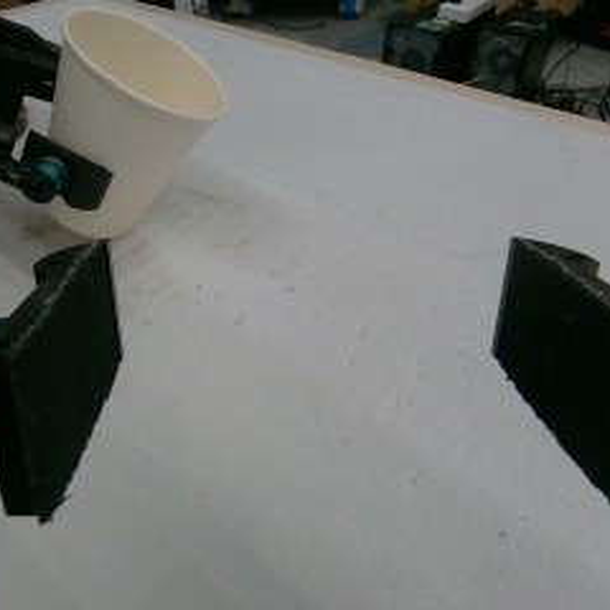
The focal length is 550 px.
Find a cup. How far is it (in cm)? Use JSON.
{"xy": [133, 113], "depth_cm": 23.8}
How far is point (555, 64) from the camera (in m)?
1.762
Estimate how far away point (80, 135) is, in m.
0.249
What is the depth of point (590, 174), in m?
0.353
